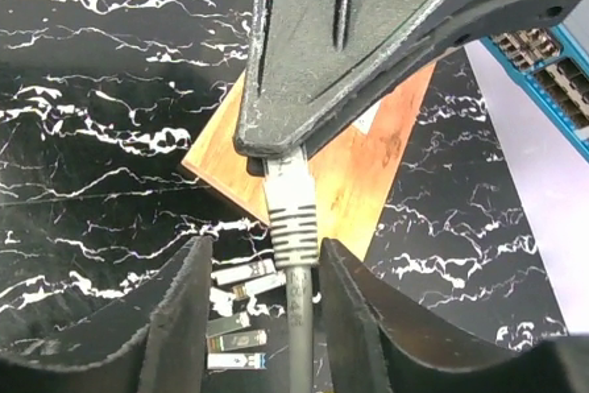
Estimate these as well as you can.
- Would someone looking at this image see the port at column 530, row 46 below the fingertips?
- No.
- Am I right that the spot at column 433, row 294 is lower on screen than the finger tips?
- Yes.
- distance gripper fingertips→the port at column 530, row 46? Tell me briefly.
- Something like 244 millimetres.
